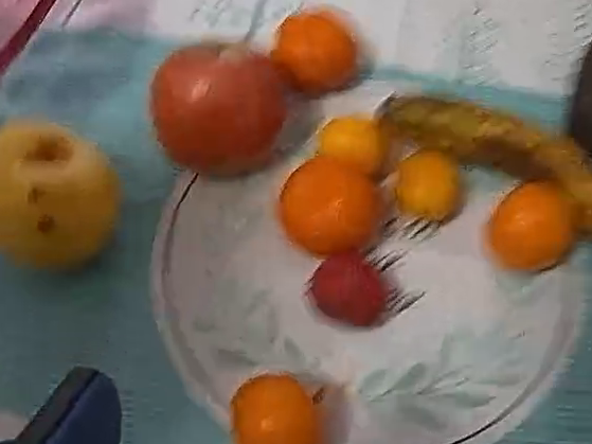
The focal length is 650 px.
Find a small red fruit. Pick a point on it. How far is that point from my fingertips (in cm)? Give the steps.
Where the fingertips would meet: pixel (395, 363), depth ≈ 12.9 cm
Small red fruit: pixel (350, 288), depth ≈ 26.1 cm
Ahead = object depth − fingertip depth = 26.1 − 12.9 = 13.2 cm
Right of the fingertips ≈ -1.7 cm
Down from the fingertips ≈ 0.6 cm
Distance = √(ahead² + right² + down²) = √(13.2² + (-1.7)² + 0.6²) = 13.3 cm
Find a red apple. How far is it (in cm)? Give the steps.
Position in the image: (218, 108)
Opposite edges: (149, 109), (298, 109)
Apparent span = 298 − 149 = 149 px
Physical span ≈ 7.0 cm
Depth = focal length × physical span / apparent span = 650 × 7.0 / 149 = 30.5 cm
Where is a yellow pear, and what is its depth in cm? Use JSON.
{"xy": [46, 197], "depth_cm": 24.0}
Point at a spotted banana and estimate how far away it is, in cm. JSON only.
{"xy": [524, 159], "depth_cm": 29.9}
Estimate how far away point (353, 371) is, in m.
0.27
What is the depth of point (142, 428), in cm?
24.5
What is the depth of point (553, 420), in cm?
26.0
